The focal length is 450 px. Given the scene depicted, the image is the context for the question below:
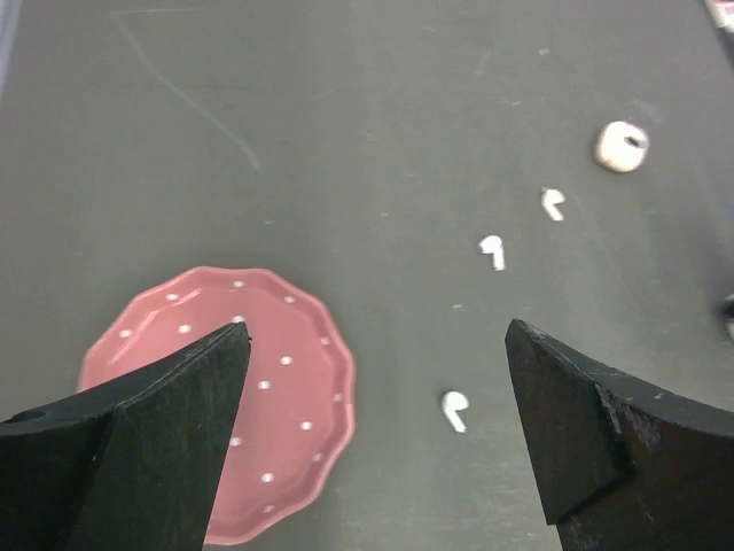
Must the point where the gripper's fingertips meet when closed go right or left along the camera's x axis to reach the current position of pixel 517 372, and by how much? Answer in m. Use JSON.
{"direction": "right", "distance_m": 0.044}

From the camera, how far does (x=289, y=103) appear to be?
446mm

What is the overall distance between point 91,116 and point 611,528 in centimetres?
49.3

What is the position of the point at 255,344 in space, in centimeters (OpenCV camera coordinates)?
(-9.2, 5.4, 35.1)

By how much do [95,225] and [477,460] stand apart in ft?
1.220

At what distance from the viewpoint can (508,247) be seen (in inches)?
16.55

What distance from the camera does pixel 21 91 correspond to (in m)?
0.414

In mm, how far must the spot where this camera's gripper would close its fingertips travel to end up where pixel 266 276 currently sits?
226

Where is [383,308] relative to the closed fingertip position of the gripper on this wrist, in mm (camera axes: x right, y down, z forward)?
(8, 8, 236)

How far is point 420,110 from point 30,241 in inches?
14.77

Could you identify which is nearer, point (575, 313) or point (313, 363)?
point (313, 363)

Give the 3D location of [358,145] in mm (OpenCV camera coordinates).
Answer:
(-14, -128, 439)

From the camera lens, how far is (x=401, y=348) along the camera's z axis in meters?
0.375

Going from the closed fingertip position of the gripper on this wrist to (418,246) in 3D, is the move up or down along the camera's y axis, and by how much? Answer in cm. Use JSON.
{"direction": "up", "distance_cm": 4.6}

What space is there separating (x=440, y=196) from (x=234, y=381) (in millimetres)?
330

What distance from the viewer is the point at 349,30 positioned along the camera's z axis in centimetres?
49.0

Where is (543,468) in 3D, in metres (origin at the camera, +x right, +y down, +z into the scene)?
(0.045, 0.051, 0.117)

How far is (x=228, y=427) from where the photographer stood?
13.4cm

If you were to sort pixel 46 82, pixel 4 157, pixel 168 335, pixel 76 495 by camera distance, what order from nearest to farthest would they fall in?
pixel 76 495 < pixel 168 335 < pixel 4 157 < pixel 46 82

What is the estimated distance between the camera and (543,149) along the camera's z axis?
46.6 cm

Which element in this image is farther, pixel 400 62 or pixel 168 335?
pixel 400 62

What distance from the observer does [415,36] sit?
0.499 metres

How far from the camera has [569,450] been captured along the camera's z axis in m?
0.100

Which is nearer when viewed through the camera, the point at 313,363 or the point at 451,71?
the point at 313,363

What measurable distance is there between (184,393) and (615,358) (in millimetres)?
394

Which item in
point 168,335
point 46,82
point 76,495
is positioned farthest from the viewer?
point 46,82

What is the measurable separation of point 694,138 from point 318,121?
419 millimetres
